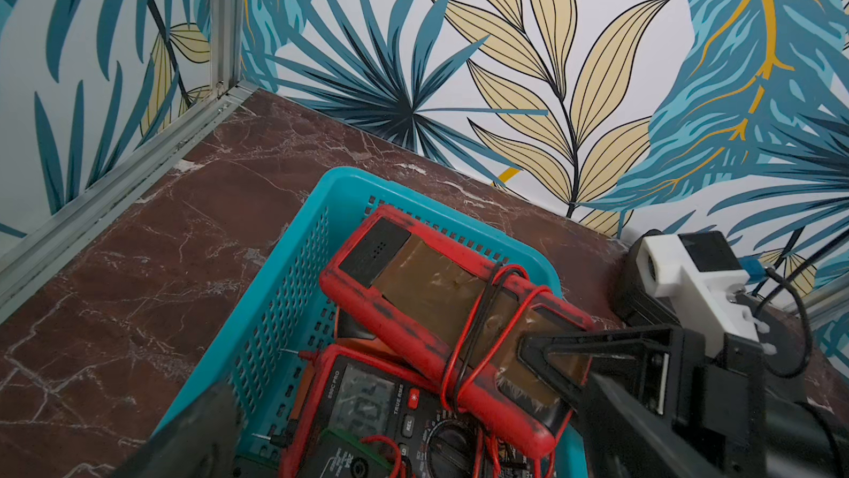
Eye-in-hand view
jaw tips to the red multimeter @ column 523, row 420 forward along the gripper's pointing direction (cm) = 6
the red multimeter @ column 523, row 420 L-R distance from jaws (cm) = 6 to the right
the teal basket @ column 284, row 313 axial distance ahead of gripper (cm) = 16
the teal basket @ column 284, row 313 lateral offset relative to the gripper (cm) = 11 to the left
